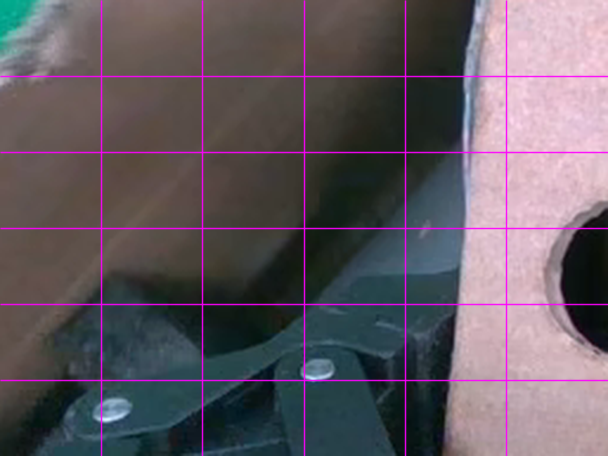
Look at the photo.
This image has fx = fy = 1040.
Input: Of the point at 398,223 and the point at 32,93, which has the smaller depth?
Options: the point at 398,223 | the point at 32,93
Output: the point at 32,93
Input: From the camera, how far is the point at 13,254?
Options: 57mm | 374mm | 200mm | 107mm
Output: 374mm
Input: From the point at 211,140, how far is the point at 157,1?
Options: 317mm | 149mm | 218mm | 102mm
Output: 102mm
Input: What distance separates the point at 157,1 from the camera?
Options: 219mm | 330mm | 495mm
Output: 330mm
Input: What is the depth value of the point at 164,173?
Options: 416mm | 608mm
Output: 416mm
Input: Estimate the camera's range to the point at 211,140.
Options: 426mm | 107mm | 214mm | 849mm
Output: 426mm
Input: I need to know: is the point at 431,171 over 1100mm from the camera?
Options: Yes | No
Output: No
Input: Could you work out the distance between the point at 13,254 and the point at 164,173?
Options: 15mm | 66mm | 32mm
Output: 66mm
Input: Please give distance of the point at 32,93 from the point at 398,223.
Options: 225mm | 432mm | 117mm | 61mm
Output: 225mm
